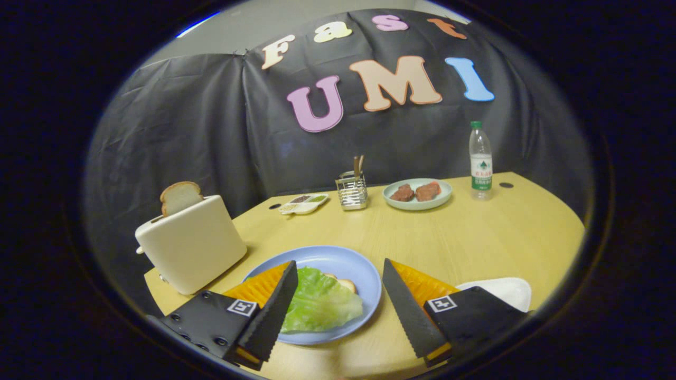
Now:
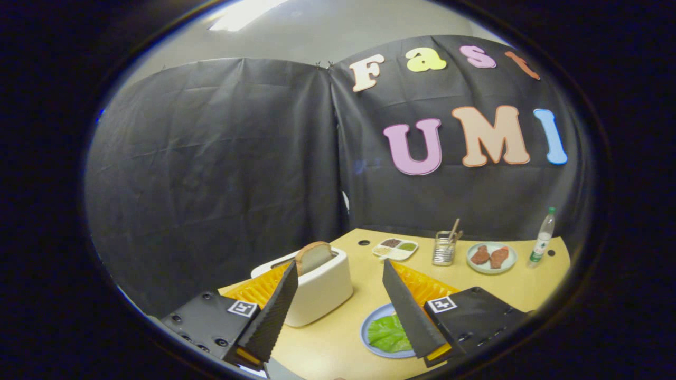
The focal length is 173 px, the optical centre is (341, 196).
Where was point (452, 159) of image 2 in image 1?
[355, 108]
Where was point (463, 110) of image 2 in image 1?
[361, 63]
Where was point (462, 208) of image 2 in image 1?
[377, 157]
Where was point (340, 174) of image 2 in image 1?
[250, 146]
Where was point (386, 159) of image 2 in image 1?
[291, 123]
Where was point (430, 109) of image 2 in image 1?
[330, 69]
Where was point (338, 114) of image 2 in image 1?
[245, 91]
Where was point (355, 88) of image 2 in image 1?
[263, 66]
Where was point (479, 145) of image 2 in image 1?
[379, 90]
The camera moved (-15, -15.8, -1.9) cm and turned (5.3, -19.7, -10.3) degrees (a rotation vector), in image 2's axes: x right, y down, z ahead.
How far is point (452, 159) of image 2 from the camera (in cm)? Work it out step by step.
Match in image 1: (355, 108)
Lens distortion: too large to triangulate
Depth by eye ≈ 69.0 cm
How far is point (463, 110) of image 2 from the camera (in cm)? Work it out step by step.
Match in image 1: (361, 63)
Lens distortion: too large to triangulate
Depth by eye ≈ 57.9 cm
